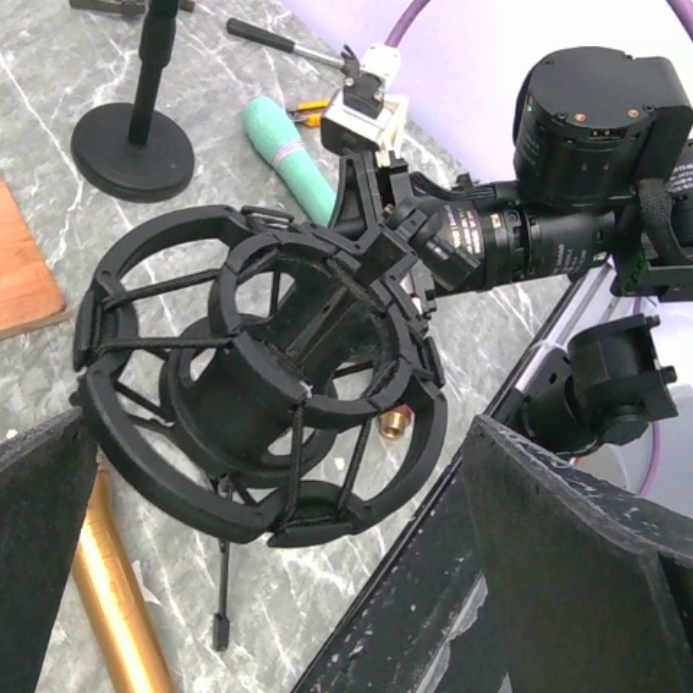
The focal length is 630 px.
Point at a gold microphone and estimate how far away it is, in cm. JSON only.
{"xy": [104, 576], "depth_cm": 37.1}
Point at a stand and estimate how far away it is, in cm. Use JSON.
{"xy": [133, 155], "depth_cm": 55.4}
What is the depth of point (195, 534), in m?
0.435
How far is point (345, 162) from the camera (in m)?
0.330
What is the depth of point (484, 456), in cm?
13.0
